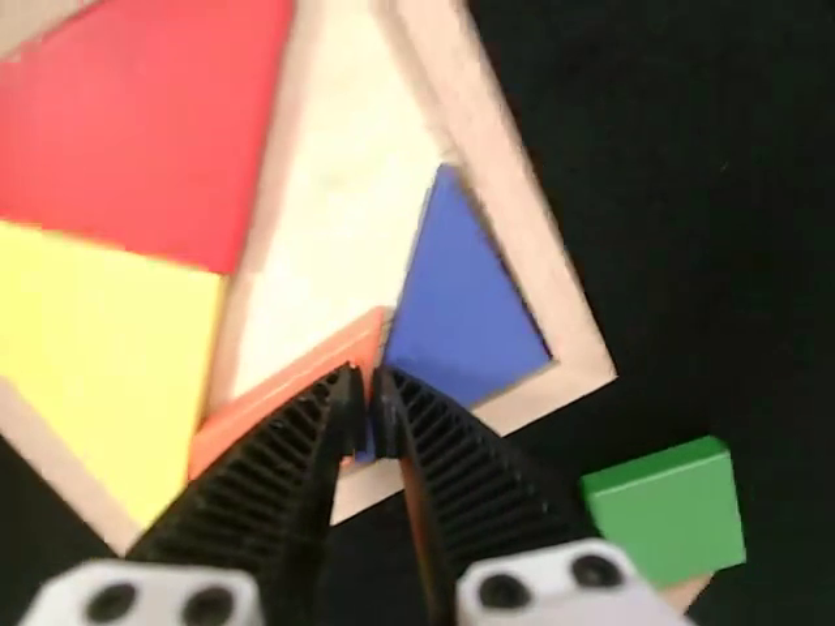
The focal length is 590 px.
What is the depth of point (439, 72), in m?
0.113
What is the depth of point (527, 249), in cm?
12.6
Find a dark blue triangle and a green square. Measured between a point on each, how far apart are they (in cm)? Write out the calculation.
Dark blue triangle: at (457, 307), depth: about 12.9 cm
Green square: at (666, 510), depth: about 14.6 cm
Difference across the image: about 7.3 cm
Depth difference = 14.6 - 12.9 = 1.7 cm
Straight-line distance = sqrt(difference across the image^2 + depth difference^2) = sqrt(7.3^2 + 1.7^2) = 7.5 cm
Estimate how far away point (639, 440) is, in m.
0.151
